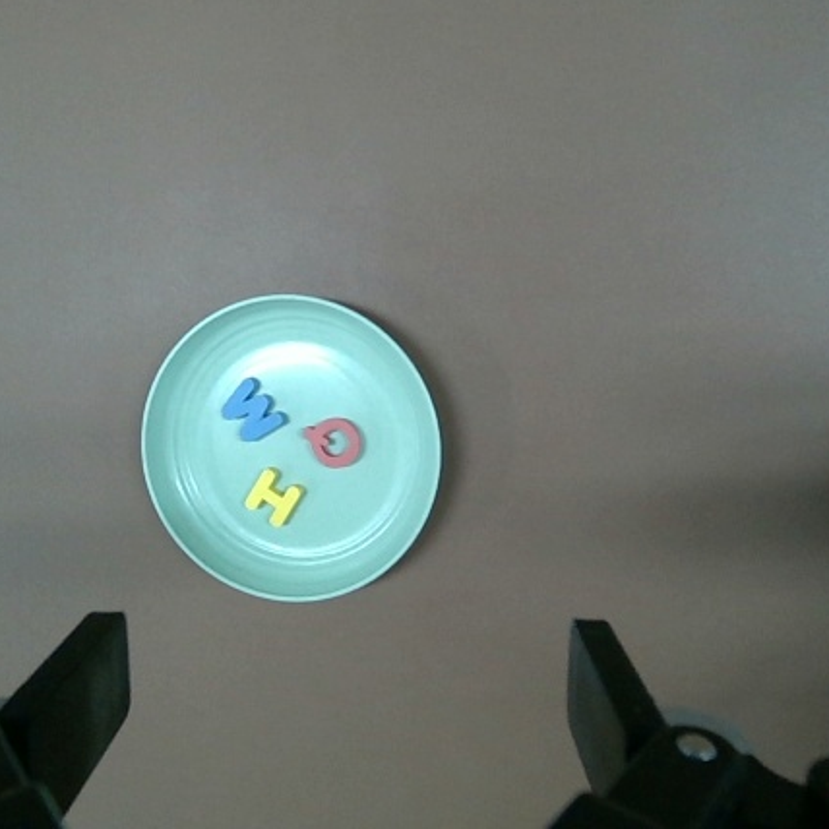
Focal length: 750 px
Measure how far the green plate at (324,365) is from the gripper's fingertips. In millimeters, please. Answer in a sentence.
The green plate at (324,365) lies roughly 341 millimeters from the fingertips.
What is the depth gap between the gripper fingertips and the blue zigzag letter at (246,403), along the approach direction only? In millimeters, please. Answer in a sentence.
Looking down the gripper's axis, the fingertips are behind the blue zigzag letter at (246,403) by 341 millimeters.
vertical distance from gripper axis to the blue zigzag letter at (246,403) (gripper frame)? In millimeters, please. Answer in a sentence.
In gripper coordinates, the vertical delta from the gripper's pointing axis to the blue zigzag letter at (246,403) is 11 millimeters up.
Relative to the gripper, how far over to the left or right is the blue zigzag letter at (246,403)? In millimeters, please. Answer in a sentence.
Seen from the wrist camera, the blue zigzag letter at (246,403) is offset from the fingertips by 91 millimeters left.
